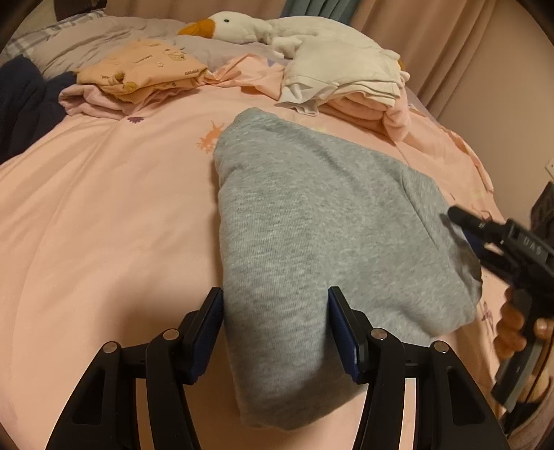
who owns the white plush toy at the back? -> Can't tell who owns it from the photo.
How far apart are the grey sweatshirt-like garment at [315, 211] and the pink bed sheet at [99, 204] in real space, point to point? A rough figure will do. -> They're about 7 in apart.
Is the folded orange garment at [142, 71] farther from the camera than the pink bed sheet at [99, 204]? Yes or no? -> Yes.
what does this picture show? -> A black gripper handling a grey cloth item on a peach-coloured bed, with folded fabrics and a white plush toy in the background.
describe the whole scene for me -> A black gripper is holding a bunched grey piece of fabric over a bed with a peach sheet. Folded clothes or cloths and a white plush toy with an orange bill sit toward the back, with curtains behind. Part of another black gripper and a person's hand show at the right edge.
